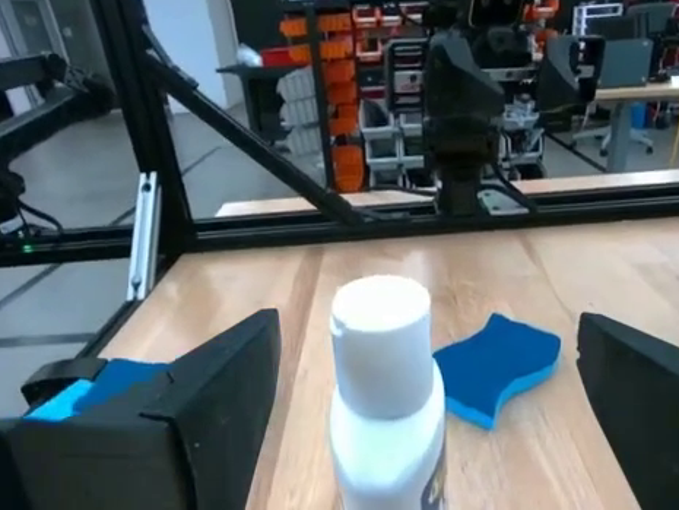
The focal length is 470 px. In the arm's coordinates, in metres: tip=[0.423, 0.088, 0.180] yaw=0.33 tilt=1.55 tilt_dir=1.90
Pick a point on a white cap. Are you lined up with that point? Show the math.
White cap: at (384, 323)
Where the gripper would land if lowered vertically: (441, 441)
Error right in the image ~ -0.010 m
Error up in the image ~ 0.004 m
Image right, in the arm's axes = (cos(yaw), sin(yaw)) = (cos(0.33), sin(0.33)) = (0.946, 0.324)
Image up, in the arm's axes = (-sin(yaw), cos(yaw)) = (-0.324, 0.946)
Move = error right * image right + error up * image up = -0.010 * (0.946, 0.324) + 0.004 * (-0.324, 0.946) = (-0.011, 0.001) m
New position = tip + move = (0.423, 0.088) + (-0.011, 0.001) = (0.412, 0.089) m
Distance to move = sqrt((-0.011)**2 + 0.001**2) = 0.011 m
Lined up (within 0.02 m)? 0.011 < 0.02, so yes
